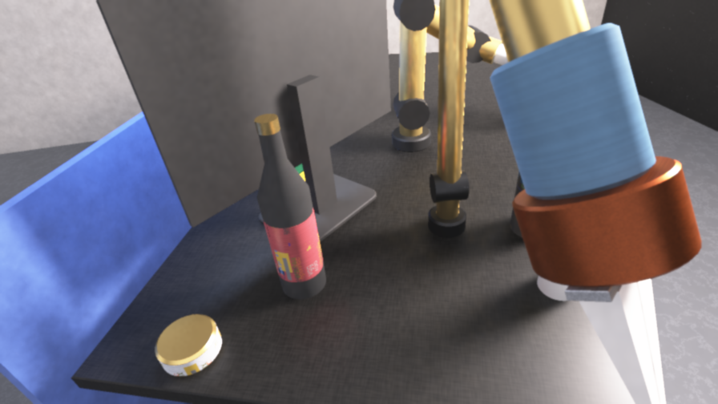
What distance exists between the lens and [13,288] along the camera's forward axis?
573 mm

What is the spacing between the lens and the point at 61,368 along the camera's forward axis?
2.138 ft

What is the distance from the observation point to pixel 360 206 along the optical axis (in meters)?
0.835

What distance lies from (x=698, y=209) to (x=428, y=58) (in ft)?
5.358

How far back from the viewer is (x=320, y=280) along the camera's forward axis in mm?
654

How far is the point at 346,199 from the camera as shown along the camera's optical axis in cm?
86.1

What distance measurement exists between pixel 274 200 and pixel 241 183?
16.0 cm

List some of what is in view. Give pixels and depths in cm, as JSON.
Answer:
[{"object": "bottle", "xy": [288, 216], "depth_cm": 55.8}, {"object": "monitor", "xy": [248, 75], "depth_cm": 62.1}, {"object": "can", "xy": [188, 345], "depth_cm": 55.7}]

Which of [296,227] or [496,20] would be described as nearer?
[496,20]

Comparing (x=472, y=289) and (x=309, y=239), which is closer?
(x=309, y=239)

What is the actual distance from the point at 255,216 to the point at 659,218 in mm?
763

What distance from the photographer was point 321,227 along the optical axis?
2.589ft

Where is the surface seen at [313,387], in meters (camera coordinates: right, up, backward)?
(-0.060, -0.245, -0.528)

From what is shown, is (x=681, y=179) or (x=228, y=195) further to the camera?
(x=228, y=195)

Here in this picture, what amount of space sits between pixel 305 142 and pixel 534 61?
56.8 cm

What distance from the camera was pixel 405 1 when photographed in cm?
82.9

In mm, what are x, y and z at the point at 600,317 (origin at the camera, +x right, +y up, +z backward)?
(131, -63, -216)

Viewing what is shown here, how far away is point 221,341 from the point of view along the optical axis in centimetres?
59.4
